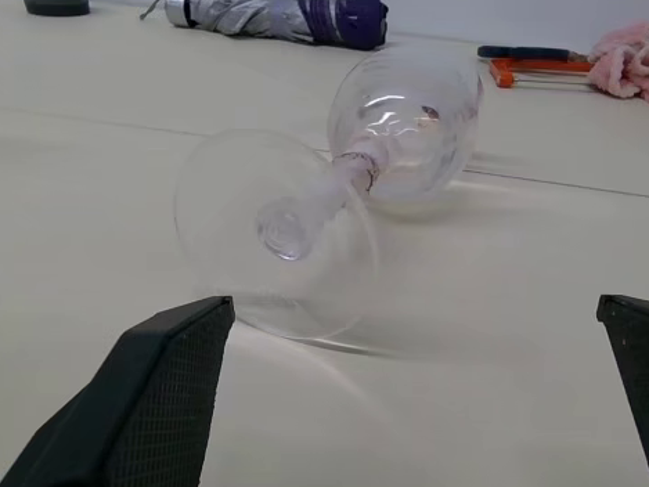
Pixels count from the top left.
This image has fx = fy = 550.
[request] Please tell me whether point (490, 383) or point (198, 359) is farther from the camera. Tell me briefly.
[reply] Ranking point (490, 383) and point (198, 359) by depth, the farther comes out as point (490, 383).
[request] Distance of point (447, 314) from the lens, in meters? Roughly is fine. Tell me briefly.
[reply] From the lens, point (447, 314) is about 0.19 m away.
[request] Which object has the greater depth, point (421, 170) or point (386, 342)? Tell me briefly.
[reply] Measured from the camera, the farther of point (421, 170) and point (386, 342) is point (421, 170).
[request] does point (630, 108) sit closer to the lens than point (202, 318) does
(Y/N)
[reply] N
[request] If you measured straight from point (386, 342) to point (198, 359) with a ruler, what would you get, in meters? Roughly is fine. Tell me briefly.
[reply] The direct distance between point (386, 342) and point (198, 359) works out to 0.11 m.
